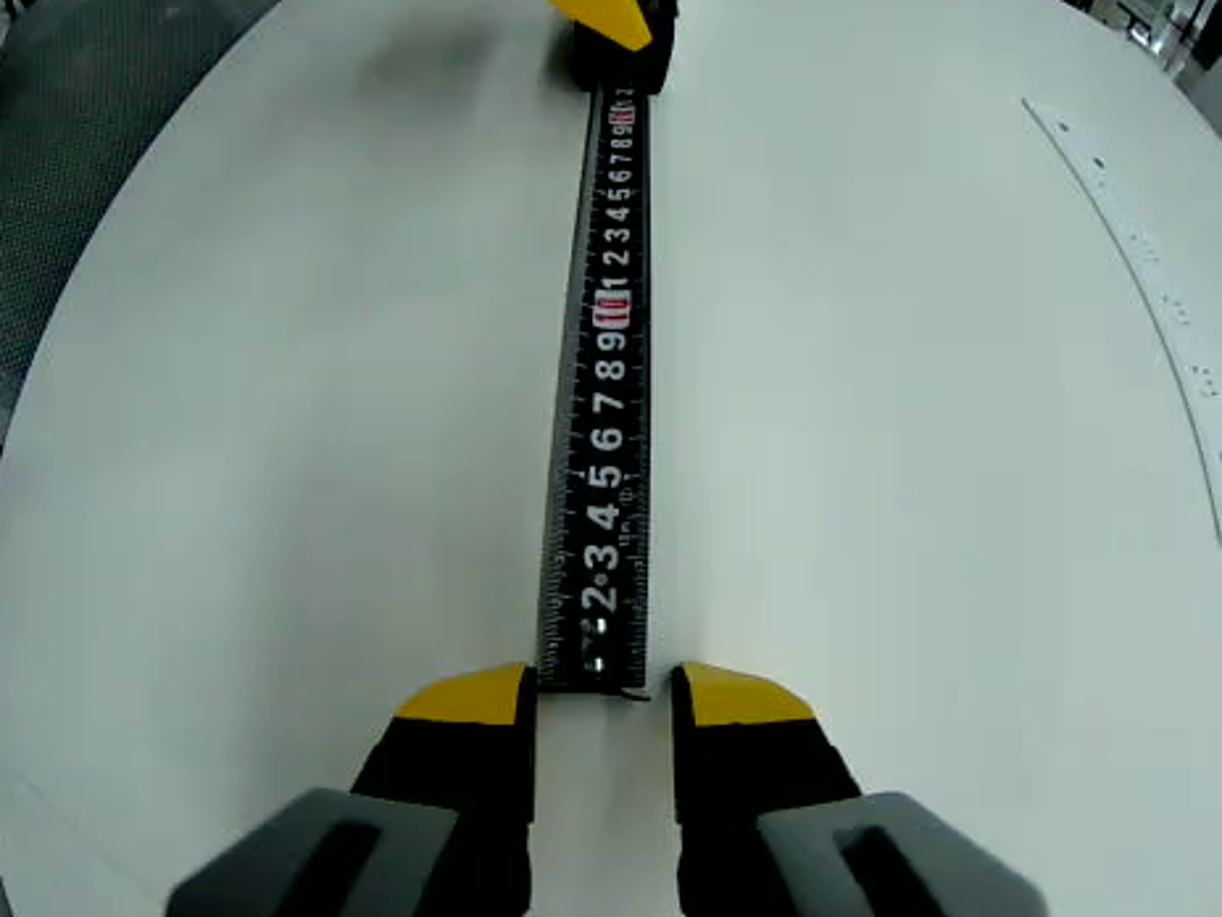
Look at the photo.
[request] Can you tell how far the tape measure is from the camera? Use centimeters.
[reply] ~11.7 cm
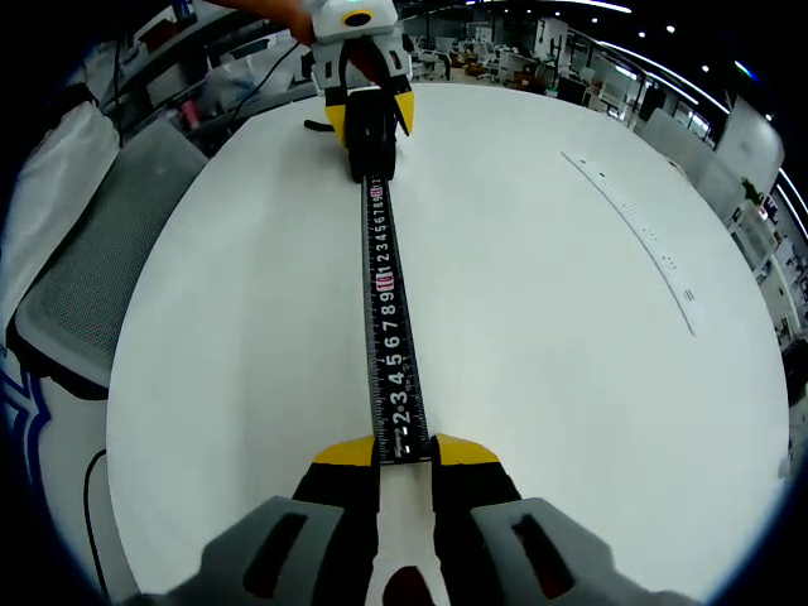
[request] Can you tell how far the numbered blade is from the camera? Use centimeters.
[reply] ~11.8 cm
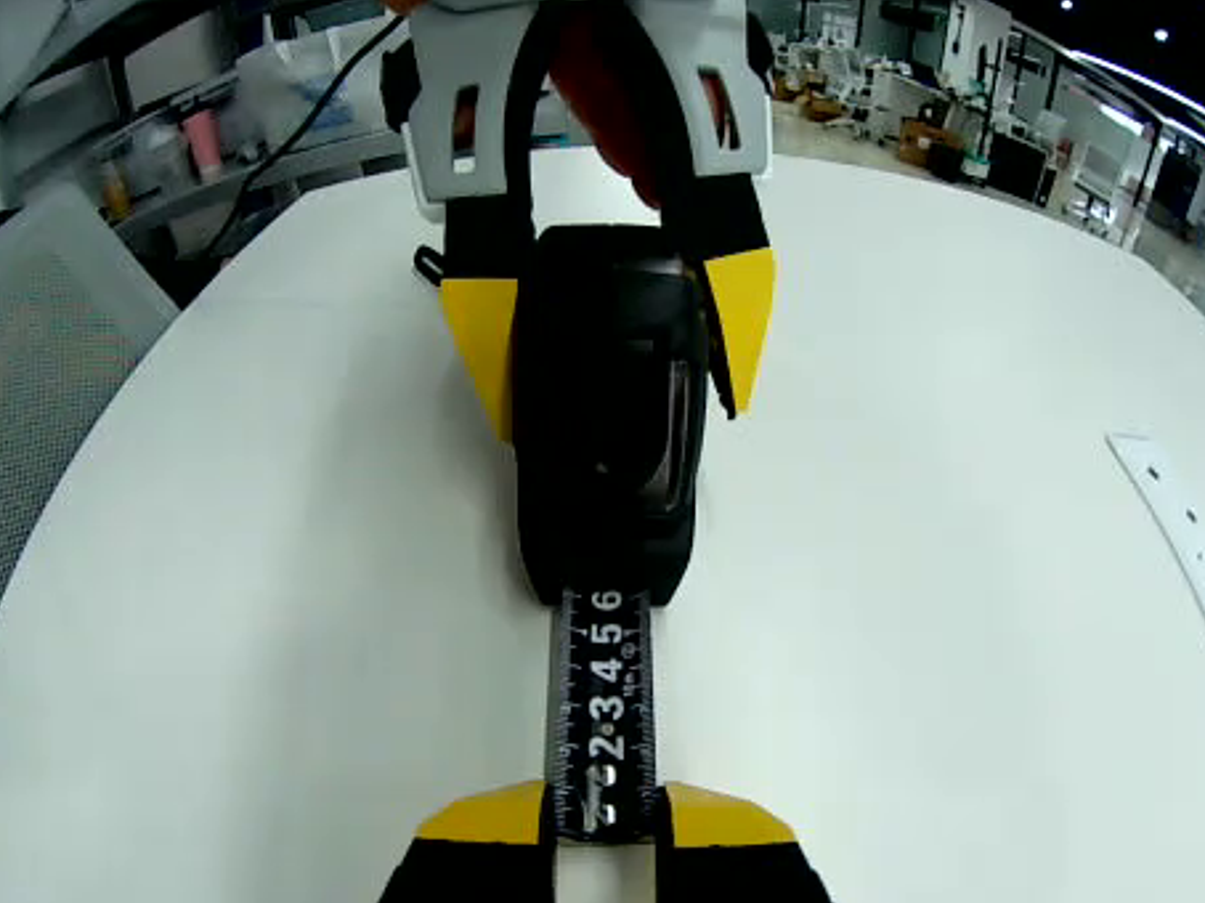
[request] Can you tell how far the tape measure is from the camera? Use centimeters.
[reply] ~12.8 cm
